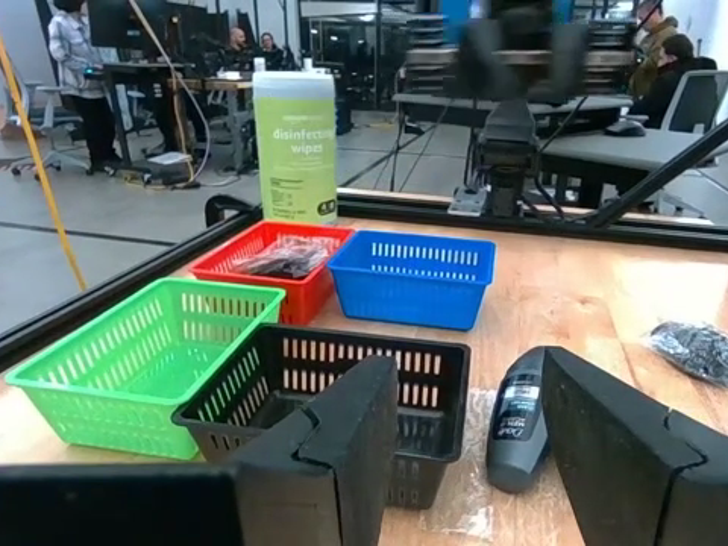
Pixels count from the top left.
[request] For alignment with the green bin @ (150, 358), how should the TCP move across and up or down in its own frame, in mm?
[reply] left by 230 and down by 140
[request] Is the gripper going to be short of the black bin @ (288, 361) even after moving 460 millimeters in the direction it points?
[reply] No.
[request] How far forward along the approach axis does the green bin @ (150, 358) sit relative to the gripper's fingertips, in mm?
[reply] 250
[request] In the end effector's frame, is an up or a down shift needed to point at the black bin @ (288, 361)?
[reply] down
